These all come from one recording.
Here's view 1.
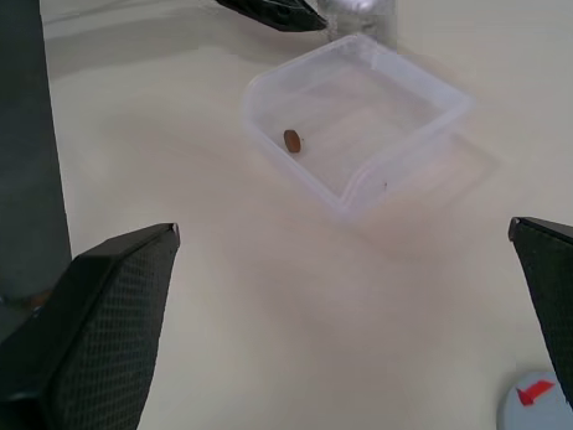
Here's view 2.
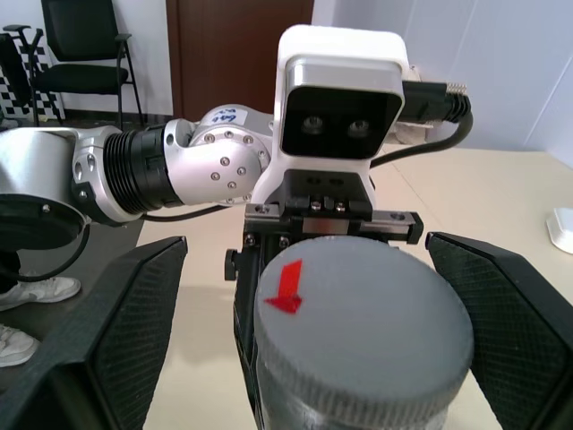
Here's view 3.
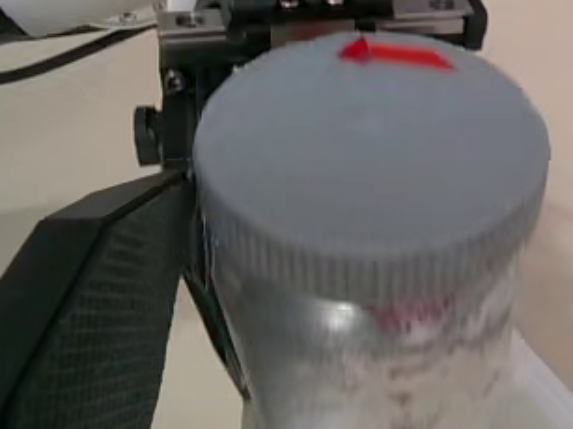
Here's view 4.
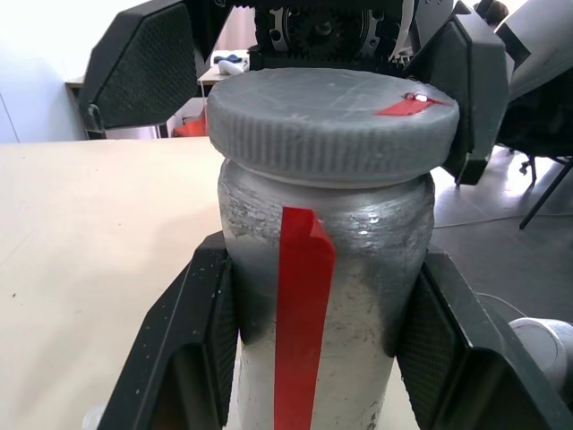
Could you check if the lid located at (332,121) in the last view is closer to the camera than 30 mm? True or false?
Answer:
false
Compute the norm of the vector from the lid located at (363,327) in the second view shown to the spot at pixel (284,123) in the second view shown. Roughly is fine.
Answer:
Approximately 83 mm.
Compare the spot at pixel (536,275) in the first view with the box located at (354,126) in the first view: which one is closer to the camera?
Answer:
That's the spot at pixel (536,275) in the first view.
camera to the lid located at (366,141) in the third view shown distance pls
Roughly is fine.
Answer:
Roughly 95 mm from the viewpoint.
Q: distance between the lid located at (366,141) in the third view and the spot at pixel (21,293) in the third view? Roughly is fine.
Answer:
That's roughly 45 mm.
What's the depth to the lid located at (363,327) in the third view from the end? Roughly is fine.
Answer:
The depth is 73 mm.
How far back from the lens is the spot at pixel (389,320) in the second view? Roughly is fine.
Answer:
Somewhere near 76 mm.
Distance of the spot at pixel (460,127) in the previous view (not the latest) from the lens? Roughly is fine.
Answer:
Depth: 97 mm.
